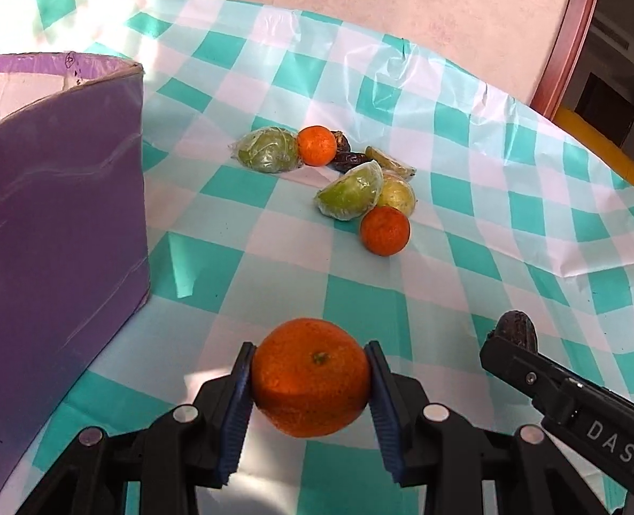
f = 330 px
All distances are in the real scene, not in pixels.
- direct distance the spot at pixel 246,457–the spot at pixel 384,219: 7 inches
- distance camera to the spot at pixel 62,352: 4 inches
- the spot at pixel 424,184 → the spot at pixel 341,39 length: 9 inches
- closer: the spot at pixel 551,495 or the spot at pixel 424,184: the spot at pixel 551,495
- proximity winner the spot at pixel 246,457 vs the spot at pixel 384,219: the spot at pixel 246,457
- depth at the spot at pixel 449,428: 3 inches
